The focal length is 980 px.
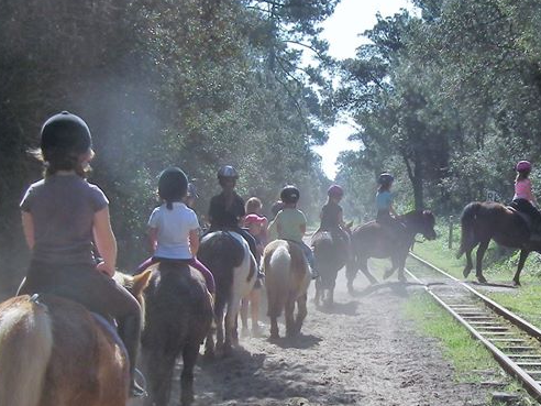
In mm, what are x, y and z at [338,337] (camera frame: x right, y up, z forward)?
(1101, -2193, 15978)

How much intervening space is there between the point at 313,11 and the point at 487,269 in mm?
15114

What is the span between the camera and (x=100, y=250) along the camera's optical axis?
249 inches

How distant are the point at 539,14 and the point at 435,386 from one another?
1139cm

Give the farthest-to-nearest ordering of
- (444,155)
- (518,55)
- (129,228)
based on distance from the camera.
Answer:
1. (444,155)
2. (518,55)
3. (129,228)

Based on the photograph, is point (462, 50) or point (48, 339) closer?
point (48, 339)

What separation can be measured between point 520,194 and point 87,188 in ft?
61.7

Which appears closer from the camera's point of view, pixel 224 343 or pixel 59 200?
pixel 59 200

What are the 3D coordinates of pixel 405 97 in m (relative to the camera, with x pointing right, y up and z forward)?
(8.27, 6.48, 60.46)

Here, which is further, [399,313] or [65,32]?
[399,313]

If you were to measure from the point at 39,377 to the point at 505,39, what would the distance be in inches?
1198

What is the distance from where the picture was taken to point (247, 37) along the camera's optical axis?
1288 inches

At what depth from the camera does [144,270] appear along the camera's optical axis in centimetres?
1024

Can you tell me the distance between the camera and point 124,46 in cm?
1471

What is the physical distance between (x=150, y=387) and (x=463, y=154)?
47.3 m

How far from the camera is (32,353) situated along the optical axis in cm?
530

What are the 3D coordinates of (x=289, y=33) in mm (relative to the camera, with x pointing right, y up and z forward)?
(965, 8087, 48009)

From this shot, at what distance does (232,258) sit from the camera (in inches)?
493

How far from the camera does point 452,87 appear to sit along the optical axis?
3576cm

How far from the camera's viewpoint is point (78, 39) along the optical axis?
12915 millimetres

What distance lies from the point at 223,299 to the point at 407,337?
14.3ft

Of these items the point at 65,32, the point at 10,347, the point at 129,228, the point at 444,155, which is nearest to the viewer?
the point at 10,347

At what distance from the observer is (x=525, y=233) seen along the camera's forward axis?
23.6 m
